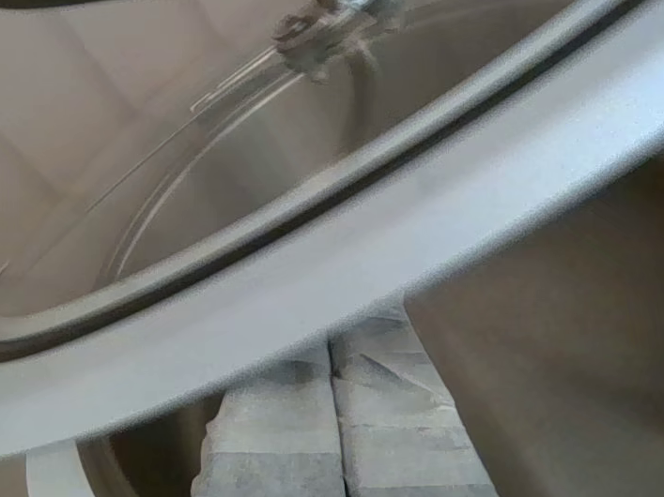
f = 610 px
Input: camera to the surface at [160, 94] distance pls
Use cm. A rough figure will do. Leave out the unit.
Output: 41
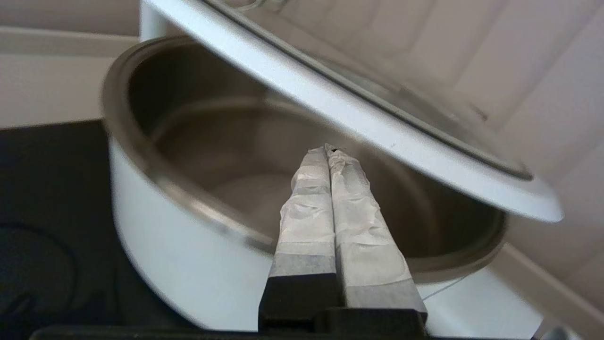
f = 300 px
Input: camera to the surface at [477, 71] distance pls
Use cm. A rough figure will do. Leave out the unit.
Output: 36
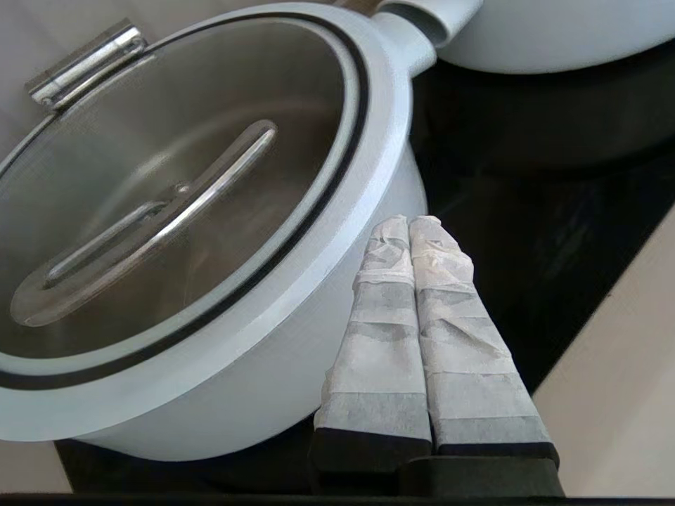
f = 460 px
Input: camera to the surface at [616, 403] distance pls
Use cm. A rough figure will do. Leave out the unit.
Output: 24
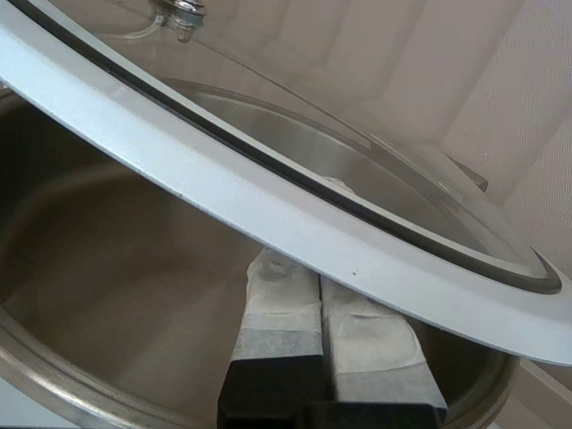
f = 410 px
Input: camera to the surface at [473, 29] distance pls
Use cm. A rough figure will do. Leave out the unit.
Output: 36
